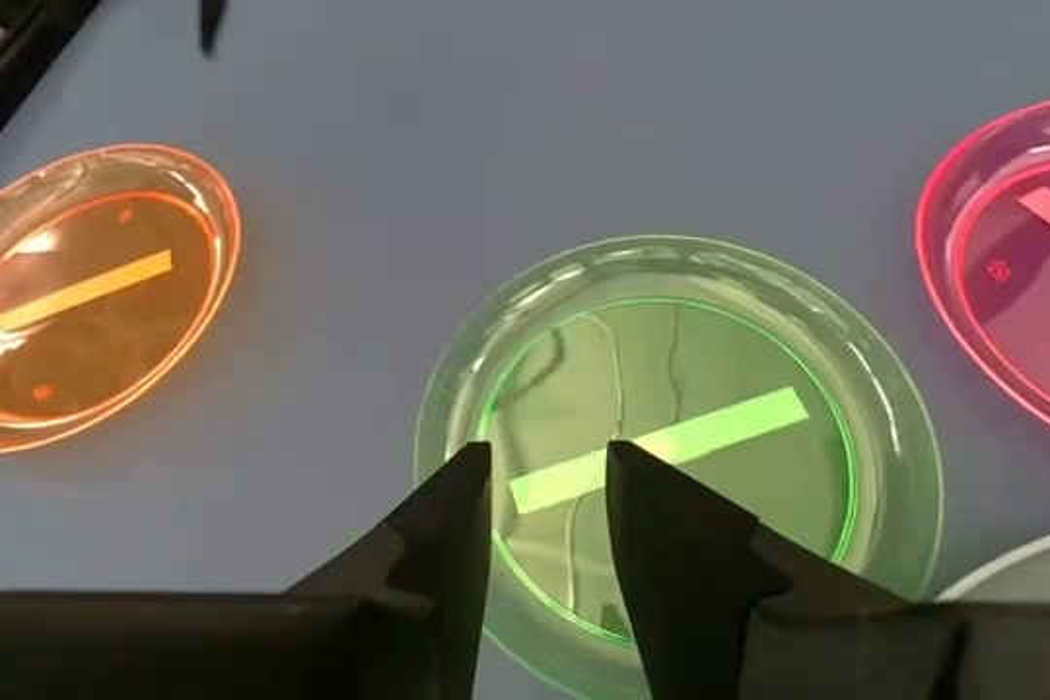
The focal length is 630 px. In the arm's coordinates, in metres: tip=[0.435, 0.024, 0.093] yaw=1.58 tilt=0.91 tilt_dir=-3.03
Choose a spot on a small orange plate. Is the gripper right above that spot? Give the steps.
Small orange plate: pixel (65, 292)
Spot straight below the gripper: (567, 586)
Offset right in the image ≈ -0.217 m
Offset up in the image ≈ 0.132 m
Image right, in the arm's axes = (cos(yaw), sin(yaw)) = (cos(1.58), sin(1.58)) = (-0.009, 1.000)
Image up, in the arm's axes = (-sin(yaw), cos(yaw)) = (-1.000, -0.009)
Move = offset right * image right + offset up * image up = -0.217 * (-0.009, 1.000) + 0.132 * (-1.000, -0.009) = (-0.130, -0.218) m
Goal = tip + move = (0.435, 0.024) + (-0.130, -0.218) = (0.305, -0.194) m
Length of the move = sqrt((-0.130)^2 + (-0.218)^2) = 0.254 m
Lined up (within 0.02 m)? 0.254 >= 0.02, so no
